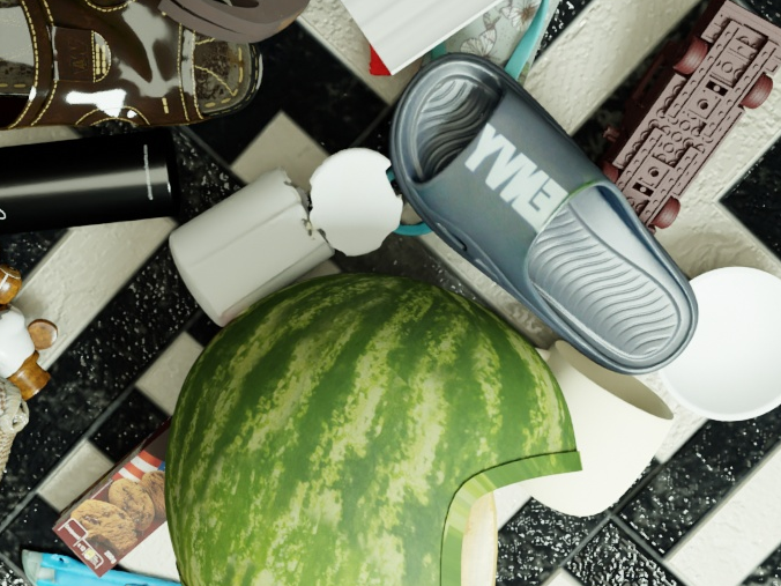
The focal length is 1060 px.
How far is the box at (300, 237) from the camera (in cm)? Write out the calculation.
Opposite edges: (177, 271), (390, 164)
Physical size: about 16.4 cm
Size in pixels = sqrt((390 - 177)^2 + (271 - 164)^2) = 238 px
Distance from the camera = focal length * physical size / size in pixels = 1060 * 16.4 / 238 = 73.0 cm
